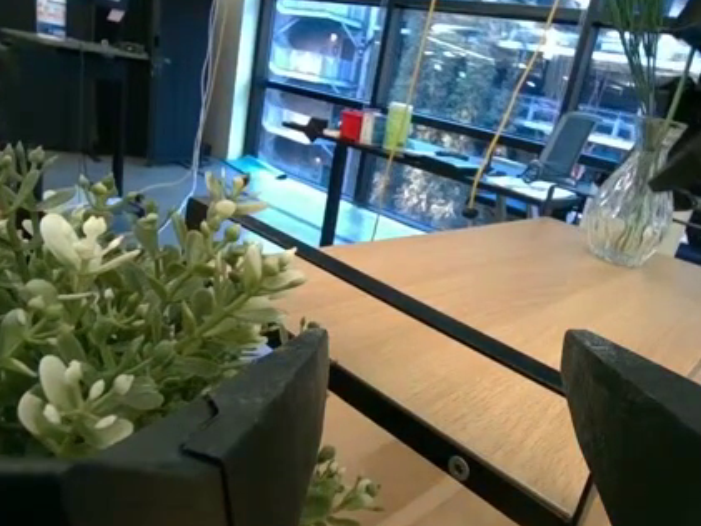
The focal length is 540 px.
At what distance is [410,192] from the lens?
3.408 m

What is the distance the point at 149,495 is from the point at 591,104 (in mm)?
3628

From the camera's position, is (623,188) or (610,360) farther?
(623,188)

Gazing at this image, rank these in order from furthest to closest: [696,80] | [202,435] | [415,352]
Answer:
[696,80] > [415,352] > [202,435]

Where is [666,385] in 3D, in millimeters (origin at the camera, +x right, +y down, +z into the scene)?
(46, 18, 75)

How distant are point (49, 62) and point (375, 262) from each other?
9.450 ft

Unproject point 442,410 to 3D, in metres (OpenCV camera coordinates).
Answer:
(0.031, 0.049, 0.178)

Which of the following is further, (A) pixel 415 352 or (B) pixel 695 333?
(B) pixel 695 333

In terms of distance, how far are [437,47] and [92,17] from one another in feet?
6.838

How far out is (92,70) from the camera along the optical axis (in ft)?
8.928

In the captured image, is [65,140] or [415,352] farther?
[65,140]

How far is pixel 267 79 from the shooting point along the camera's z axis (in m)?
4.402

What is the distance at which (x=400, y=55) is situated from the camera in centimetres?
367.0

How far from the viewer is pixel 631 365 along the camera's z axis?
8.3cm

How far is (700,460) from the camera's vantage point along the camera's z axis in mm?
62

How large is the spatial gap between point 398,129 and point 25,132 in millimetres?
1905

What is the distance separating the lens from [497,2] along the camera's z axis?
10.975 feet

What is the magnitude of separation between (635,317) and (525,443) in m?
0.171

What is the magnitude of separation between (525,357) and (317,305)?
0.362 ft

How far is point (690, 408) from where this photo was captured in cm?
6.7

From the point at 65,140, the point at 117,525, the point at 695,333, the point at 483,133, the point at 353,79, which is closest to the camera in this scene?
the point at 117,525

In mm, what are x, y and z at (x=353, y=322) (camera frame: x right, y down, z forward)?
(2, 25, 230)

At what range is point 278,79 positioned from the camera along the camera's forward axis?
4347mm
